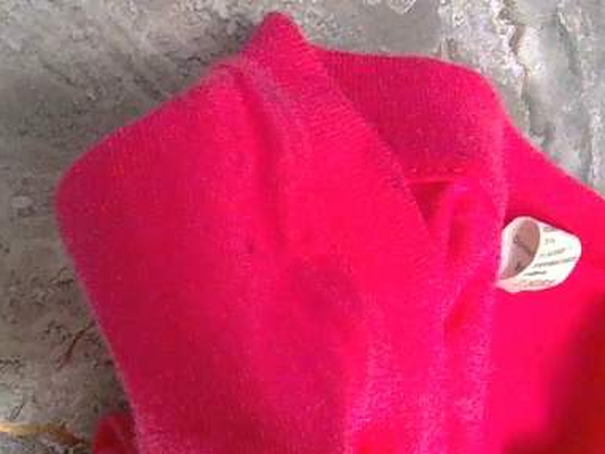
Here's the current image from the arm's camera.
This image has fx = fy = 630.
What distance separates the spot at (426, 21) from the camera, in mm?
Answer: Looks like 139 mm.
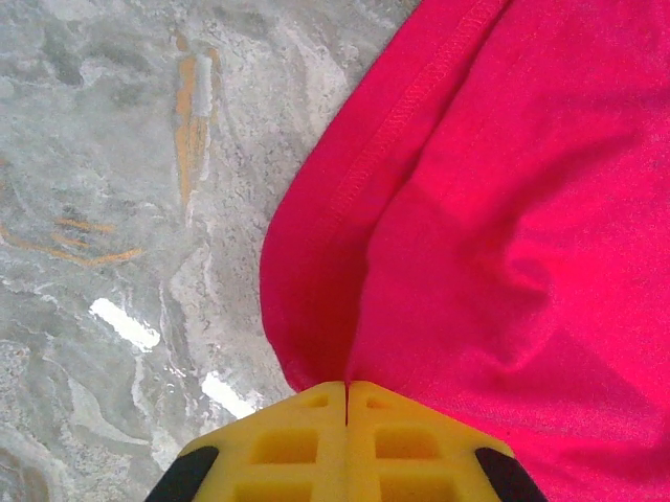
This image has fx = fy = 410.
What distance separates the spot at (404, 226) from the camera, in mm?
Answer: Looks like 150 mm.
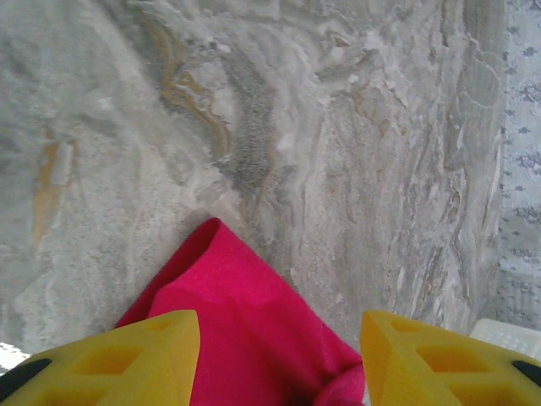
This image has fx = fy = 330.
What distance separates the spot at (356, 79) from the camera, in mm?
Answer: Looks like 249 mm.
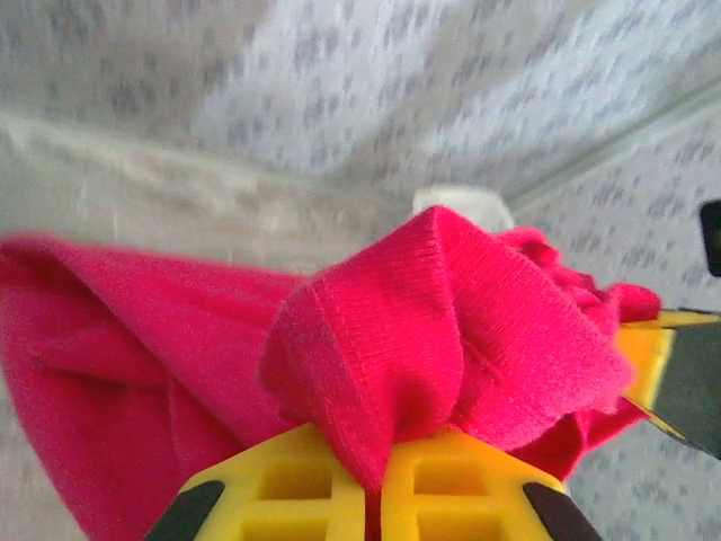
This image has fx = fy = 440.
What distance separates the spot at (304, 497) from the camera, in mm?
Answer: Looks like 71 mm.
